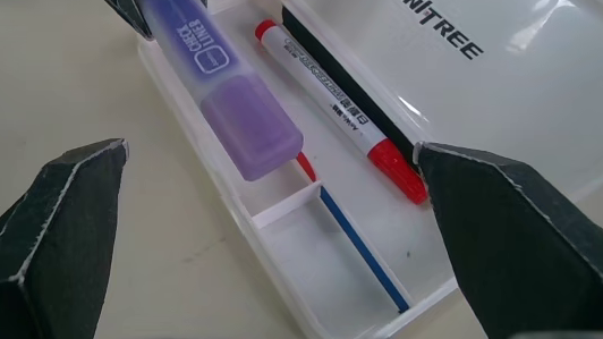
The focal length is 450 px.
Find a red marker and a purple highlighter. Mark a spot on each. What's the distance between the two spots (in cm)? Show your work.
Red marker: pixel (282, 48), depth ≈ 24.9 cm
Purple highlighter: pixel (252, 127), depth ≈ 16.1 cm
Offset in the image plane ≈ 4.4 cm
Depth offset = 24.9 − 16.1 = 8.8 cm
Total distance = √(offset in the image plane² + depth offset²) = √(4.4² + 8.8²) = 9.8 cm
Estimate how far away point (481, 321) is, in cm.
8.0
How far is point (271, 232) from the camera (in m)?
0.198
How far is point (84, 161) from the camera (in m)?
0.078
